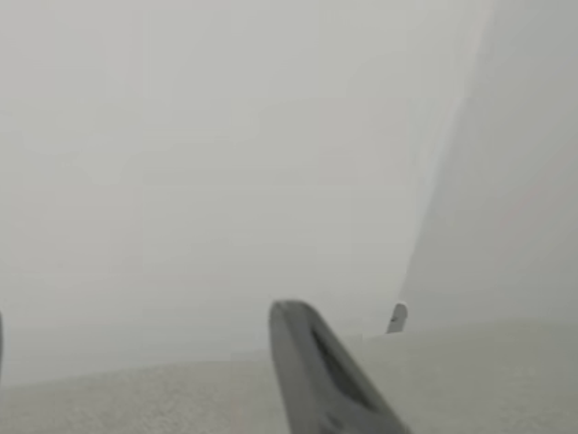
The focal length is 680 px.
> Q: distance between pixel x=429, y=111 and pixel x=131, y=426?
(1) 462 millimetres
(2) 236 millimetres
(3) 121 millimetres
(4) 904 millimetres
(1)
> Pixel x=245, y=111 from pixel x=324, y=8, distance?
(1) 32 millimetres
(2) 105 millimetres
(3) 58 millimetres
(2)
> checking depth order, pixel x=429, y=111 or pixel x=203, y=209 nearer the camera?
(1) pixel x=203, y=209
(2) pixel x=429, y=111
(1)
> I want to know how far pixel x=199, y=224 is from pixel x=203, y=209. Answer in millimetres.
13 millimetres
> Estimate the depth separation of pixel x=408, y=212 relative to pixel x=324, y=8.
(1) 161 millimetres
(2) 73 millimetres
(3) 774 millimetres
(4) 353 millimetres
(1)
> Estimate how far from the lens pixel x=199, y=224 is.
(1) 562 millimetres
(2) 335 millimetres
(1)
